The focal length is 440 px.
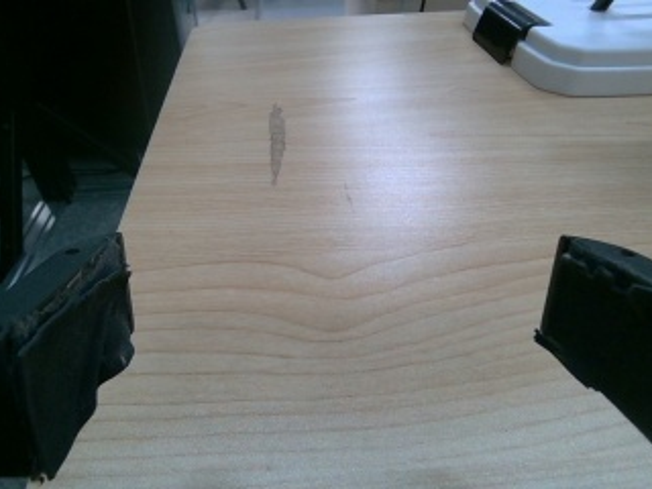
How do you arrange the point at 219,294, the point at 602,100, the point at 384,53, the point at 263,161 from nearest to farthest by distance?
1. the point at 219,294
2. the point at 263,161
3. the point at 602,100
4. the point at 384,53

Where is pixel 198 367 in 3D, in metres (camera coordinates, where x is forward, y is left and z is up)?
(0.137, 0.040, -0.039)

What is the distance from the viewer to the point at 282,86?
0.308 metres

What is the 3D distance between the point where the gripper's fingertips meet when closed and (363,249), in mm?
70

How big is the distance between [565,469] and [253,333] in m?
0.096

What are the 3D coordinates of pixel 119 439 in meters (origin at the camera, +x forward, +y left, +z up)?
(0.118, 0.058, -0.054)

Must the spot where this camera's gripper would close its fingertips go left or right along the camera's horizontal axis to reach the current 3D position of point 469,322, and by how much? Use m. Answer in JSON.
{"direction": "right", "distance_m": 0.048}

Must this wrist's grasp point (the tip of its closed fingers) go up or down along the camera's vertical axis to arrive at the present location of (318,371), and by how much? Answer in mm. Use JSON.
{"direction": "down", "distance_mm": 32}

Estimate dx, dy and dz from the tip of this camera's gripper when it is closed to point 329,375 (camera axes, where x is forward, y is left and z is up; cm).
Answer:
(2.3, 0.0, -3.3)

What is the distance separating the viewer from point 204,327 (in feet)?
0.490

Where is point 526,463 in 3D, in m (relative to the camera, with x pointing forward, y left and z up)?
(0.120, -0.053, -0.058)

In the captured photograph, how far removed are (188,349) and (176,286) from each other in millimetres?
30

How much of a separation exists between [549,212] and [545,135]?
79 mm

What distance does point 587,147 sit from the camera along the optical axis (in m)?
0.252

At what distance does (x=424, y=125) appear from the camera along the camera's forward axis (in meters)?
0.268

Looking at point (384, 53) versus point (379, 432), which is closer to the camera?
point (379, 432)

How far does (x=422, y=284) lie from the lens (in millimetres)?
169

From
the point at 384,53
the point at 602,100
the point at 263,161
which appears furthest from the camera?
the point at 384,53

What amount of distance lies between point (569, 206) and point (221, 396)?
0.570ft

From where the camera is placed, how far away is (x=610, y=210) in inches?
8.20

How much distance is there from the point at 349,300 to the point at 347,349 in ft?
0.070

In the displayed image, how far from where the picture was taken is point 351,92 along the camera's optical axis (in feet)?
0.991

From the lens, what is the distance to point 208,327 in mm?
149

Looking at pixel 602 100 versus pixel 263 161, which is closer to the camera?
pixel 263 161

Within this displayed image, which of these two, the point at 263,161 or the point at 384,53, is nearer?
the point at 263,161

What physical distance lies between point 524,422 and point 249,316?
0.295ft

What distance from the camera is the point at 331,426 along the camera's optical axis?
0.410 feet
